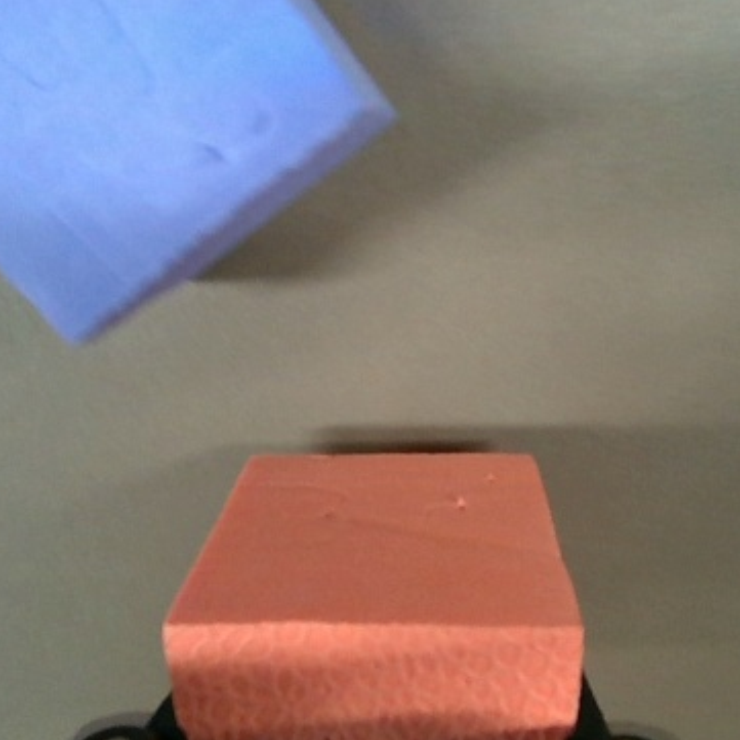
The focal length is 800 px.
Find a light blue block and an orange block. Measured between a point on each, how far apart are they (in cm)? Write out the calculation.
Light blue block: at (109, 80), depth ≈ 10.7 cm
Orange block: at (374, 626), depth ≈ 11.5 cm
Gap in the image plane ≈ 8.4 cm
Depth gap = 11.5 - 10.7 = 0.8 cm
Straight-line distance = √(gap in the image plane² + depth gap²) = √(8.4² + 0.8²) = 8.4 cm
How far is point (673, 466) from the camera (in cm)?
18.9
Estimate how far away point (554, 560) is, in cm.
13.4
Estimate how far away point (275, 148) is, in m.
0.109
